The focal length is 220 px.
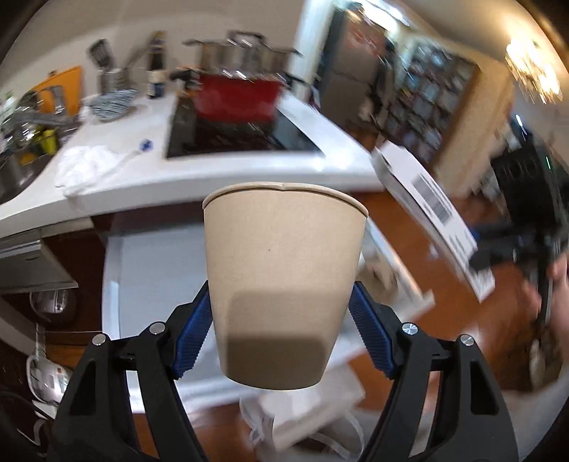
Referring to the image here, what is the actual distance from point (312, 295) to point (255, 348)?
33 mm

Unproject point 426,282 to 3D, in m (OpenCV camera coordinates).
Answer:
(1.112, 0.382, 1.377)

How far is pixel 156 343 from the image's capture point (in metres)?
0.060

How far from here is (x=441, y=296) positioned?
1.305 m

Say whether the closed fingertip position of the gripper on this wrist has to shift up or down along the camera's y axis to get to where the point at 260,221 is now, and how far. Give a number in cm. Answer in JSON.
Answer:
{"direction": "up", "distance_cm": 3.9}

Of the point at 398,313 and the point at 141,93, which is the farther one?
the point at 141,93

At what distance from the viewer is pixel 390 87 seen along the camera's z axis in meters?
2.527

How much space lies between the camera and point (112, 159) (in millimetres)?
276

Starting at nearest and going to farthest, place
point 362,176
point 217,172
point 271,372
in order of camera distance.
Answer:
point 271,372 → point 217,172 → point 362,176

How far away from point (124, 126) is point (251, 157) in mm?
363

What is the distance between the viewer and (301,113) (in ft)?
1.987

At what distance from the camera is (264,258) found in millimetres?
84

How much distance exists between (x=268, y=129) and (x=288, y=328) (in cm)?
45.2

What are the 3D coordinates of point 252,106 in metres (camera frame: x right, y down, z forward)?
(-0.060, -0.257, 0.389)

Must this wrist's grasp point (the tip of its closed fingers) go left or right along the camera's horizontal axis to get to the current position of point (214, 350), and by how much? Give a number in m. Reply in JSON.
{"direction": "left", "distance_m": 0.089}

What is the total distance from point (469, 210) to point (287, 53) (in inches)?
148.88

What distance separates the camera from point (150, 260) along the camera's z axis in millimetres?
315

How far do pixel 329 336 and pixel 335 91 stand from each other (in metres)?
2.953

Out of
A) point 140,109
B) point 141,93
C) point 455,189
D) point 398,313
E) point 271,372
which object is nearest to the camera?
point 271,372

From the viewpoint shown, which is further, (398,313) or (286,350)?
(398,313)

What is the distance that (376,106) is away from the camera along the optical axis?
114.72 inches

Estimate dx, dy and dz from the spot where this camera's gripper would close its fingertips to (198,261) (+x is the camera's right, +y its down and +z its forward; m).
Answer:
(-0.135, 0.013, 0.207)

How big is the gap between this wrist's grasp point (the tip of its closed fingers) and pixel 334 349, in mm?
204

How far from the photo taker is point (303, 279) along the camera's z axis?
8.4 centimetres

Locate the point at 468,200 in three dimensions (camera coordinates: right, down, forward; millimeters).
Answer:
(3360, -577, 2840)

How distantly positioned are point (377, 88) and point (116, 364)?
358.9 cm

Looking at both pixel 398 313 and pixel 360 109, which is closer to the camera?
pixel 398 313
